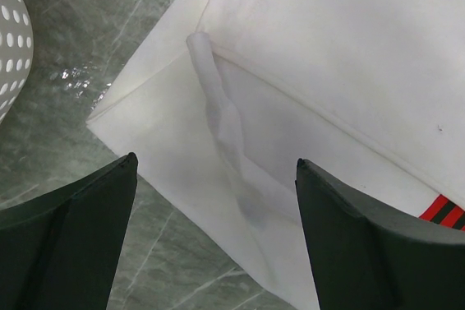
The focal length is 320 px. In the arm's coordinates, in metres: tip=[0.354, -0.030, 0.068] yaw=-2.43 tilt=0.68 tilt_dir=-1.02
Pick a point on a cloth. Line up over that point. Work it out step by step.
Cloth: at (340, 45)
Spot straight below the gripper: (209, 135)
Offset right in the picture ≈ 0.080 m
Offset up in the picture ≈ 0.056 m
Picture right, in the arm's axes = (cos(yaw), sin(yaw)) = (cos(-2.43), sin(-2.43)) = (-0.757, -0.653)
Picture up, in the arm's axes = (-sin(yaw), cos(yaw)) = (0.653, -0.757)
Move = offset right × picture right + offset up × picture up = 0.080 × (-0.757, -0.653) + 0.056 × (0.653, -0.757) = (-0.024, -0.095) m
New position = tip + move = (0.354, -0.030) + (-0.024, -0.095) = (0.330, -0.125) m
Distance to move = √((-0.024)² + (-0.095)²) = 0.098 m
Lined up to begin with (within 0.02 m)? 0.098 ≥ 0.02, so no
